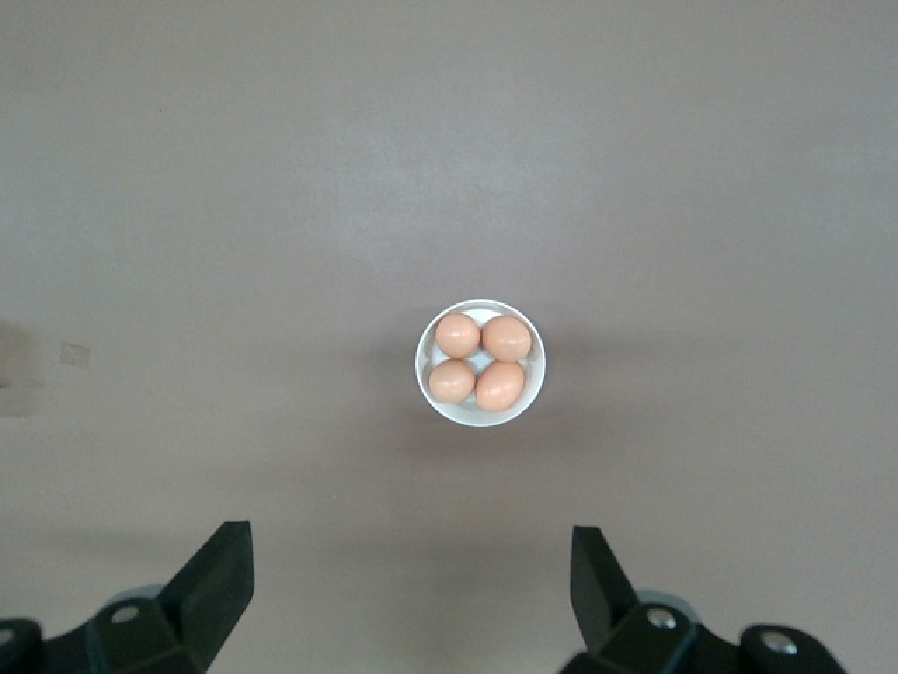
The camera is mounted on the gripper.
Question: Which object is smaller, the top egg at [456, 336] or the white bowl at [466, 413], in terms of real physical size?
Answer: top egg

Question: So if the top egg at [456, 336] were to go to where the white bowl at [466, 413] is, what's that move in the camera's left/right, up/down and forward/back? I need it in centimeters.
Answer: right 0.9, then down 7.3, then forward 2.4

